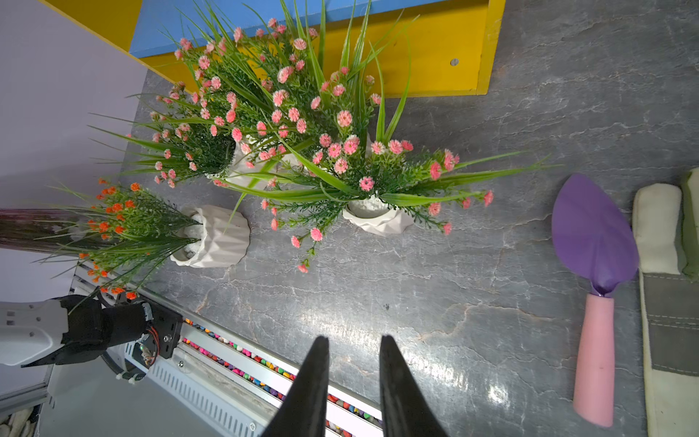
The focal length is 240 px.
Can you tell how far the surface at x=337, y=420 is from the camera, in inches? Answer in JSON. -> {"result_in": 12.4}
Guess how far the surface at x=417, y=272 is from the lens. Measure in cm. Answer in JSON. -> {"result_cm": 30.1}
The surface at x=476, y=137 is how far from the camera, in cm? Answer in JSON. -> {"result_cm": 29.8}
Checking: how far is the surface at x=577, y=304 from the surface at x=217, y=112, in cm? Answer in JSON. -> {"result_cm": 41.1}
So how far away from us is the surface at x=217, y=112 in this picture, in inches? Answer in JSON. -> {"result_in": 10.4}
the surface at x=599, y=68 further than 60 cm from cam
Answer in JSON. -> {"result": false}
